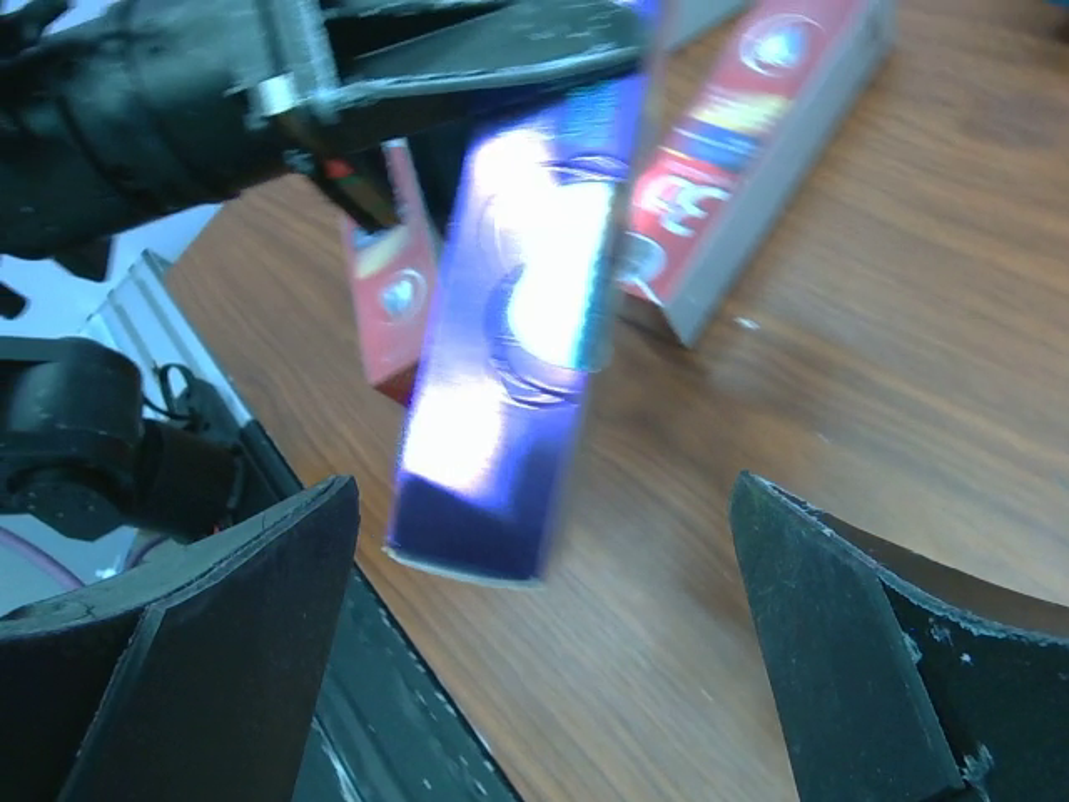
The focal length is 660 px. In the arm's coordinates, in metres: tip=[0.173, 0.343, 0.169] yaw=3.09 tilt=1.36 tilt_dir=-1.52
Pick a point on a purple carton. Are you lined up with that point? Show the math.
Purple carton: pixel (521, 313)
Where the gripper would land if lowered straight down: (553, 497)
Offset right in the image ~ -0.001 m
Offset up in the image ~ 0.043 m
Image right, in the arm's axes = (cos(yaw), sin(yaw)) = (cos(3.09), sin(3.09)) = (-0.999, 0.052)
Image up, in the arm's axes = (-sin(yaw), cos(yaw)) = (-0.052, -0.999)
Move = offset right * image right + offset up * image up = -0.001 * (-0.999, 0.052) + 0.043 * (-0.052, -0.999) = (-0.001, -0.043) m
Target = tip + move = (0.173, 0.343) + (-0.001, -0.043) = (0.172, 0.300) m
Distance to move = sqrt((-0.001)**2 + (-0.043)**2) = 0.043 m
Lined up (within 0.02 m)? 0.043 >= 0.02, so no
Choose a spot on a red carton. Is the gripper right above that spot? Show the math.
Red carton: pixel (795, 62)
Where the gripper would land if lowered straight down: (553, 497)
Offset right in the image ~ 0.079 m
Offset up in the image ~ 0.230 m
Image right, in the arm's axes = (cos(yaw), sin(yaw)) = (cos(3.09), sin(3.09)) = (-0.999, 0.052)
Image up, in the arm's axes = (-sin(yaw), cos(yaw)) = (-0.052, -0.999)
Move = offset right * image right + offset up * image up = 0.079 * (-0.999, 0.052) + 0.230 * (-0.052, -0.999) = (-0.091, -0.226) m
Target = tip + move = (0.173, 0.343) + (-0.091, -0.226) = (0.082, 0.117) m
Distance to move = sqrt((-0.091)**2 + (-0.226)**2) = 0.244 m
Lined up (within 0.02 m)? 0.244 >= 0.02, so no
